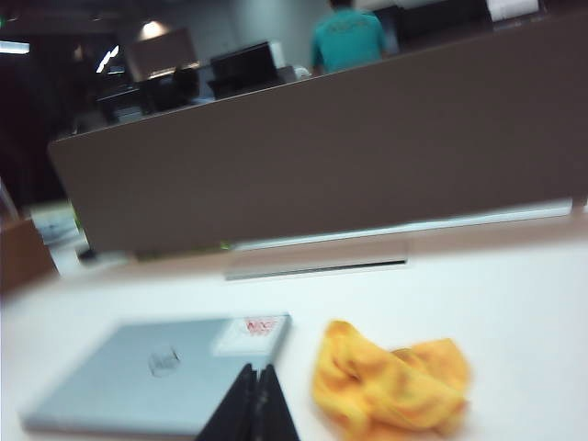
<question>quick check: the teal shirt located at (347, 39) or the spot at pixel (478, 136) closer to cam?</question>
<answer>the spot at pixel (478, 136)</answer>
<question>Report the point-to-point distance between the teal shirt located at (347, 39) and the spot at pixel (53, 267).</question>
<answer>243.1 centimetres</answer>
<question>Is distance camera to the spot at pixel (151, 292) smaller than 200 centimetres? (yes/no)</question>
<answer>yes</answer>
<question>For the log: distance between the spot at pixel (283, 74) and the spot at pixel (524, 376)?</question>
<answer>369.7 centimetres</answer>
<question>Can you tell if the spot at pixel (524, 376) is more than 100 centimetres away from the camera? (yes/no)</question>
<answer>no</answer>
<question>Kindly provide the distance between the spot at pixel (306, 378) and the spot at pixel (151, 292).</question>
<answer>48.1 centimetres</answer>
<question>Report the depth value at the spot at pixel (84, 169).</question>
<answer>97.7 centimetres</answer>
